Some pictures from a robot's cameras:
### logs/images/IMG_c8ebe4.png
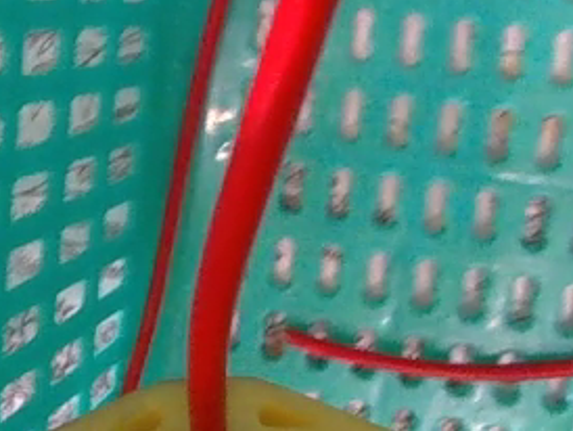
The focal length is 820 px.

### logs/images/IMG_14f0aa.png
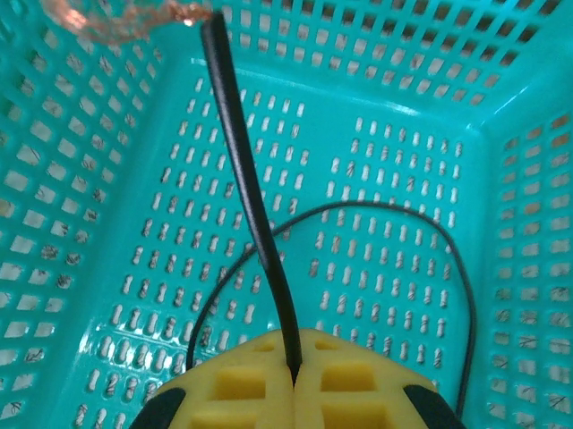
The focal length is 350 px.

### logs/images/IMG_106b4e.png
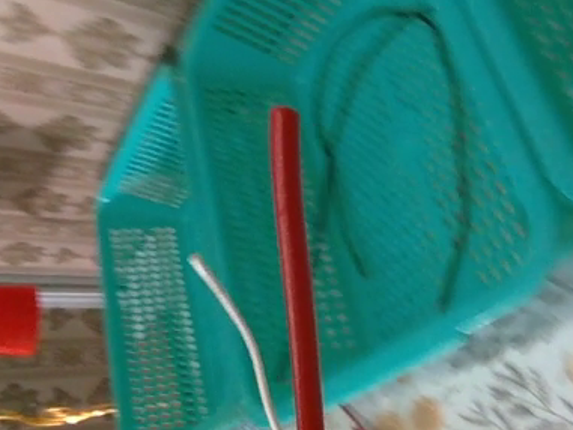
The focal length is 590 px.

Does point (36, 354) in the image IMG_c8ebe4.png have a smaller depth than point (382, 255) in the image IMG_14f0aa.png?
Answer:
yes
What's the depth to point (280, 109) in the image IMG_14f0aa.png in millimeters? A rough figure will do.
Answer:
207 millimeters
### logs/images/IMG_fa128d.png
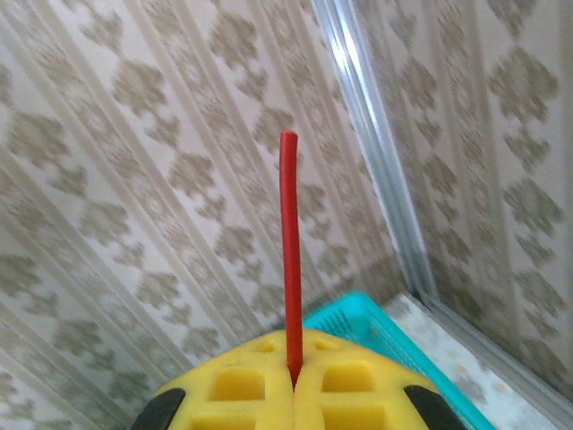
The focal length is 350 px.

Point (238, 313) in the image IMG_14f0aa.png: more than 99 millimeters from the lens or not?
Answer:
yes
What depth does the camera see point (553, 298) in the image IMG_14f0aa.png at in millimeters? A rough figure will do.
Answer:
148 millimeters
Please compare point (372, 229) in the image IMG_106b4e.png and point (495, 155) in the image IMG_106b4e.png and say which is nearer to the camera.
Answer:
point (495, 155) in the image IMG_106b4e.png
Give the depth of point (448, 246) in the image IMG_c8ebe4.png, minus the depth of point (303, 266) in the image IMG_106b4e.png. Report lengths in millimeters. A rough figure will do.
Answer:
88 millimeters
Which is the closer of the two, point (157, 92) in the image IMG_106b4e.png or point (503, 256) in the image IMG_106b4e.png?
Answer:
point (503, 256) in the image IMG_106b4e.png
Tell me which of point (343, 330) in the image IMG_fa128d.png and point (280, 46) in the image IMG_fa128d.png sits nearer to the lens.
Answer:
point (280, 46) in the image IMG_fa128d.png
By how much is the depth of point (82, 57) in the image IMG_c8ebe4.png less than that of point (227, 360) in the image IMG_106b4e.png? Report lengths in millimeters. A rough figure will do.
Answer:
301 millimeters
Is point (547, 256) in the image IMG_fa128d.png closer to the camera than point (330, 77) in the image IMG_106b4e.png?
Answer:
yes
